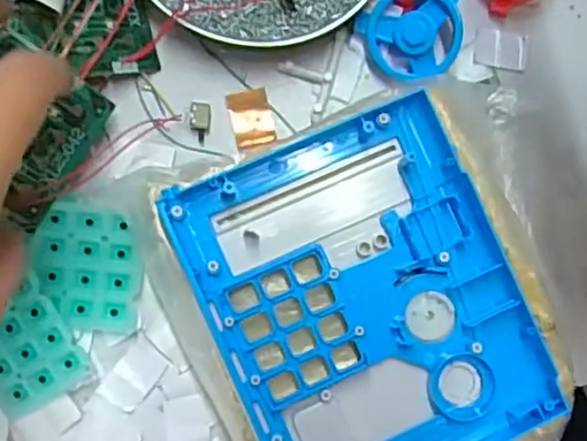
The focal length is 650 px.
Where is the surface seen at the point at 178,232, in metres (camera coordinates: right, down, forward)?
(-0.049, 0.005, 0.291)

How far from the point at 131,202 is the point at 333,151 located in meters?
0.097

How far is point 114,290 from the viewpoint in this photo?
12.74 inches

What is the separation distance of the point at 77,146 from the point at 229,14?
0.322ft

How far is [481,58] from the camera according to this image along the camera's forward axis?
1.130 feet

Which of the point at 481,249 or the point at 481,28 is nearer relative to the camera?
the point at 481,249

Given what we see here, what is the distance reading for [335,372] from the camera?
0.964ft

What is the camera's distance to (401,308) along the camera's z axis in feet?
0.984

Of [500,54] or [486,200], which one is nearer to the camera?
[486,200]

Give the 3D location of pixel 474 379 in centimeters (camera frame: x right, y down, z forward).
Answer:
(8.6, 7.6, 30.0)

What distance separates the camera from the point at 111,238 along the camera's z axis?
0.320 metres

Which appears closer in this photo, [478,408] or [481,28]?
[478,408]

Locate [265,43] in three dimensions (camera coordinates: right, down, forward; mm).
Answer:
(-14, -90, 336)

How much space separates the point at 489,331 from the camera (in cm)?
30.0

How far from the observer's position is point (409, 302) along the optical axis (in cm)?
30.1

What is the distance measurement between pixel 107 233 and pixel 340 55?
147 millimetres

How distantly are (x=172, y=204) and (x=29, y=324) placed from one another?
0.090m

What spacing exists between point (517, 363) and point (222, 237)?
0.149m

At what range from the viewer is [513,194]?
0.334m

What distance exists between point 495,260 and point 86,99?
204 mm

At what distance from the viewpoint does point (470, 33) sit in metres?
0.346
